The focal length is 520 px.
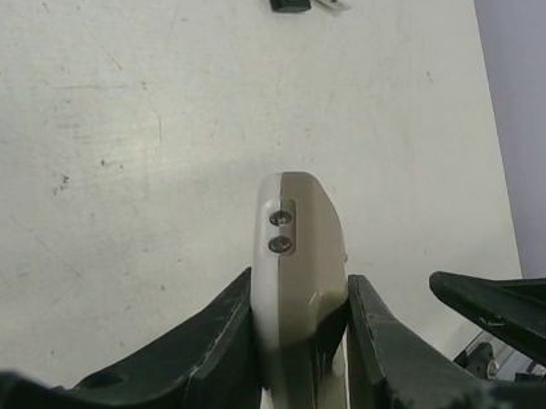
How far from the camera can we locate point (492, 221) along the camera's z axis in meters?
0.683

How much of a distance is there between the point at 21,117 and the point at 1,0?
2.27 inches

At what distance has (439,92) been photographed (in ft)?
1.993

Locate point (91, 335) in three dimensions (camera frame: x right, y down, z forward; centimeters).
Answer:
(-9.5, 6.9, 28.2)

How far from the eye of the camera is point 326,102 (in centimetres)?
44.9

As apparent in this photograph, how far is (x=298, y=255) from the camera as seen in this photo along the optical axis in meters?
0.117

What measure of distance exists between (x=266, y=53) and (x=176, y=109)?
0.102 m

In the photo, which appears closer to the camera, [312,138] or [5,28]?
[5,28]

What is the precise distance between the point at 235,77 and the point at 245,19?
48 mm

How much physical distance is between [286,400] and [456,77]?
602 mm

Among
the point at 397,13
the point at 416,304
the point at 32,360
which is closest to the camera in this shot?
the point at 32,360

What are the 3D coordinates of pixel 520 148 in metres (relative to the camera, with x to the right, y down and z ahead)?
(0.363, -0.083, 0.738)

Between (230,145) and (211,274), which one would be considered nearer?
(211,274)

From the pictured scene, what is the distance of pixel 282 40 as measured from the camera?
416 millimetres

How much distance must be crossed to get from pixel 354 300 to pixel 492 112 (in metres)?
0.696

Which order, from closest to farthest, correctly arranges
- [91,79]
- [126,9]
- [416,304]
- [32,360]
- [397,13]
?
[32,360], [91,79], [126,9], [416,304], [397,13]

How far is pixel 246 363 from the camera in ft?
0.351

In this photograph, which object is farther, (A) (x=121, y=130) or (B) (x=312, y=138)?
(B) (x=312, y=138)

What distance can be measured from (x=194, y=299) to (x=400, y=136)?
0.300 meters

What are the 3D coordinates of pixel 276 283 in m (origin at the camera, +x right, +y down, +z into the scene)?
(0.001, 0.017, 0.113)

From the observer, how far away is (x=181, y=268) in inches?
12.86

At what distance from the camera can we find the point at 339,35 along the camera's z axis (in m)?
0.473

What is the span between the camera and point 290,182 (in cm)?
13.1
